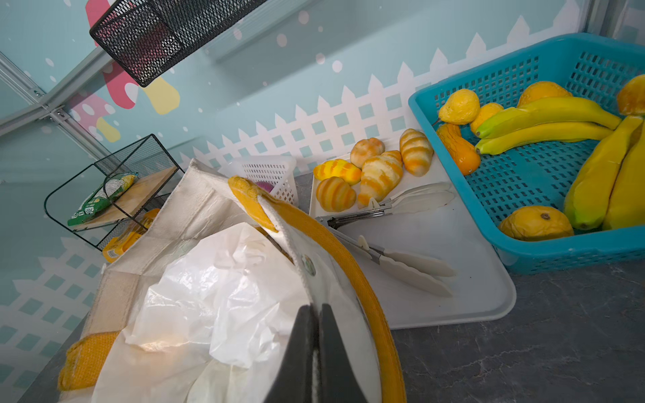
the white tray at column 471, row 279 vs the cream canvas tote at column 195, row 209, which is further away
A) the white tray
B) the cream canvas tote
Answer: A
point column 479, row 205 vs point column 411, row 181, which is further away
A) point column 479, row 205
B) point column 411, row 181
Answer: B
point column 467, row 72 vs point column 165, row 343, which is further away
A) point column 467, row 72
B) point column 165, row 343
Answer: A
